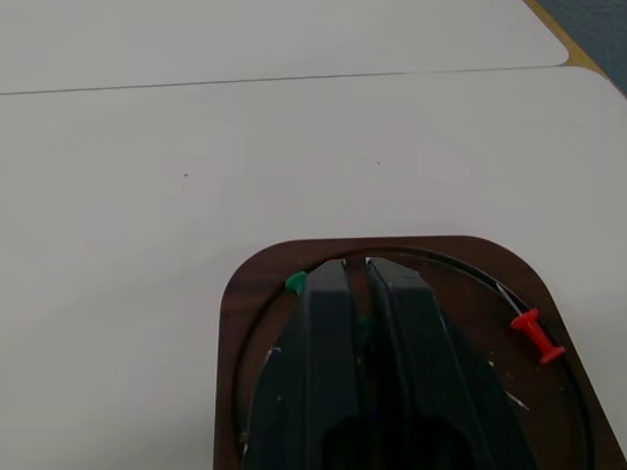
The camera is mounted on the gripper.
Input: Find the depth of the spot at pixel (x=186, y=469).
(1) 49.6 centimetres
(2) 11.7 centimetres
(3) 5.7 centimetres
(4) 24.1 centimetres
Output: (2) 11.7 centimetres
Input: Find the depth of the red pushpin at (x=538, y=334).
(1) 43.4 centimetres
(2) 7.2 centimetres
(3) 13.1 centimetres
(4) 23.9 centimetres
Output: (3) 13.1 centimetres
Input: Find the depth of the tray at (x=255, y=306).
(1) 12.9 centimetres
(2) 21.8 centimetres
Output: (1) 12.9 centimetres
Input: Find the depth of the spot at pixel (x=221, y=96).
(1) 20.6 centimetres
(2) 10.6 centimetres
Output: (1) 20.6 centimetres
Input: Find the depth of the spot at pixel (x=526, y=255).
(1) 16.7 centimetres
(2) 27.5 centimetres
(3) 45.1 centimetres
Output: (1) 16.7 centimetres
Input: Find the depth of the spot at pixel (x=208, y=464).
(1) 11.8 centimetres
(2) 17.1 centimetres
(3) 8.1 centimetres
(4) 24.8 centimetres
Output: (1) 11.8 centimetres
